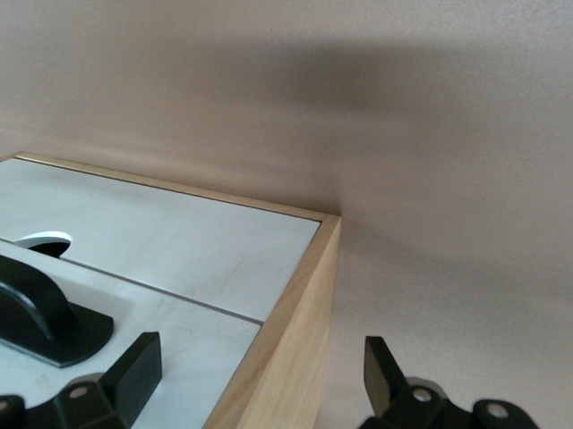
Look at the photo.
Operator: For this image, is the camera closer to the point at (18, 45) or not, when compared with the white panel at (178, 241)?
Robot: No.
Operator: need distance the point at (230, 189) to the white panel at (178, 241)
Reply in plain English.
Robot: The segment joining the point at (230, 189) and the white panel at (178, 241) has a length of 2.8 inches.
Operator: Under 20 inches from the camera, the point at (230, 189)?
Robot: Yes.
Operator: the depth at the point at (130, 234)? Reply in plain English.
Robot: From the lens, the point at (130, 234) is about 9.0 inches away.
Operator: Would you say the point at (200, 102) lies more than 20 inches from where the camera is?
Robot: No.
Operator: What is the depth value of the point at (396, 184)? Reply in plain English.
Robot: The estimated depth of the point at (396, 184) from the camera is 8.9 inches.
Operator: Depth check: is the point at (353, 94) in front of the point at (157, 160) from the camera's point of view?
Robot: Yes.
